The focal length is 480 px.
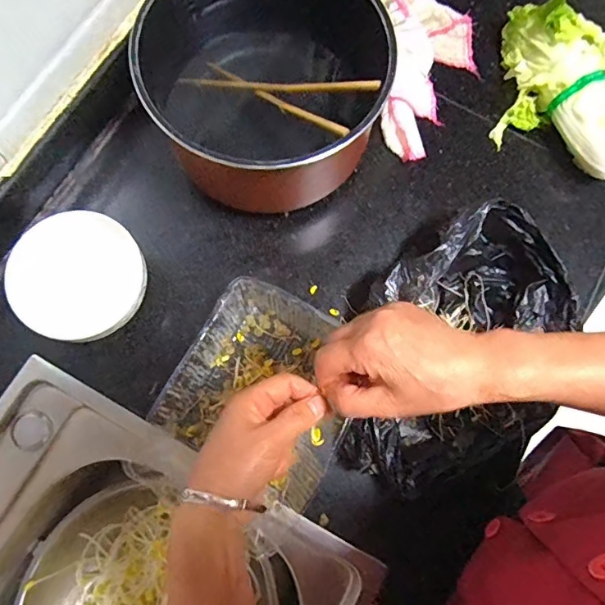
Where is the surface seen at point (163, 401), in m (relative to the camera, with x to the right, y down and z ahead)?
(-0.128, 0.091, 0.442)

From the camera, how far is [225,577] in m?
0.295

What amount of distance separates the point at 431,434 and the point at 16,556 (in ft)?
1.565

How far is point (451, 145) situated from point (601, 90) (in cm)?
16.2

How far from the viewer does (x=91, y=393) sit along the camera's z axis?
488mm

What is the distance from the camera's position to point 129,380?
0.493 meters

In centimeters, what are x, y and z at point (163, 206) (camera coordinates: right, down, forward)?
(-15.7, -10.9, 54.3)

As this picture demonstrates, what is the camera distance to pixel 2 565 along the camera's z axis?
52.5 cm

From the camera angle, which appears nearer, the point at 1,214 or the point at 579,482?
the point at 579,482

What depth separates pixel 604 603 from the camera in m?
0.234

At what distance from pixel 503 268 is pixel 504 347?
25.2 cm

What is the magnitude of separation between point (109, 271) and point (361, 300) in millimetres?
257

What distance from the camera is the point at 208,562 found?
0.961 ft

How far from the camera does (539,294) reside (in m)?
0.495

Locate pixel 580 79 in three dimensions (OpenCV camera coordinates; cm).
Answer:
(30.5, -24.4, 52.7)

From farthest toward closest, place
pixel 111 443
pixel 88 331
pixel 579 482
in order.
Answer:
pixel 111 443 → pixel 88 331 → pixel 579 482

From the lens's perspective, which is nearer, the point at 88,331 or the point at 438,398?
the point at 438,398

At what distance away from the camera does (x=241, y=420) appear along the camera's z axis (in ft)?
1.052

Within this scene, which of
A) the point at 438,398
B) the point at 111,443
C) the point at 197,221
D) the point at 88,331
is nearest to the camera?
the point at 438,398

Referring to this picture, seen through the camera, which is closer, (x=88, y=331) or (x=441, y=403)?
(x=441, y=403)

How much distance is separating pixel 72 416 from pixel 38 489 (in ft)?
0.258

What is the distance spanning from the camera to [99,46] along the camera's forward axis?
50.0 centimetres

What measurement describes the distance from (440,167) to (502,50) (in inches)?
7.07
